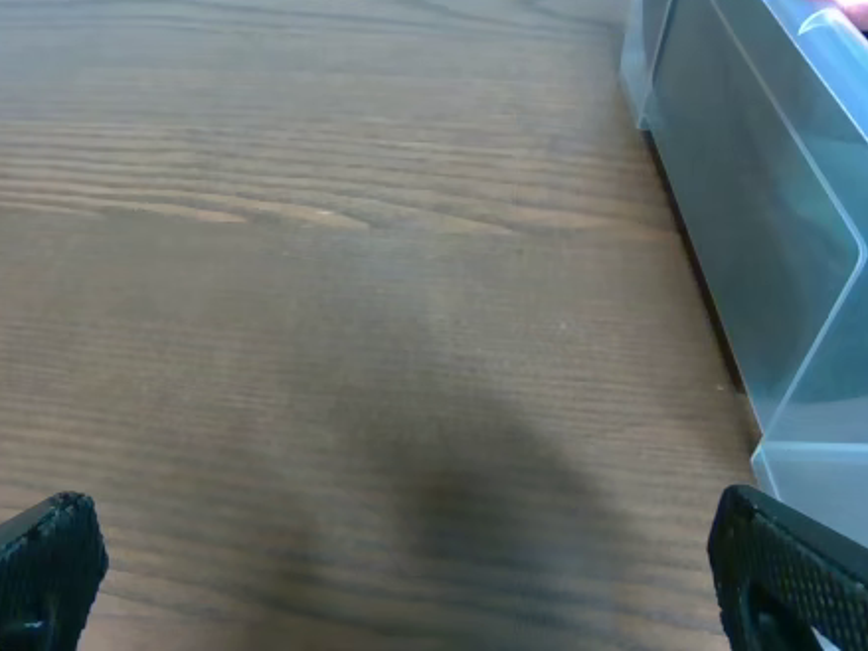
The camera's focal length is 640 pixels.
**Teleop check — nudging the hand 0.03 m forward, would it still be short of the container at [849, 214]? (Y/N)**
Y.

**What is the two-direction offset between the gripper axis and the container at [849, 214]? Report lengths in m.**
right 0.115 and up 0.021

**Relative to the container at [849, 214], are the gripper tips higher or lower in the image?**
Lower.

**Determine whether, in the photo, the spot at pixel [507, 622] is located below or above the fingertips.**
Below.

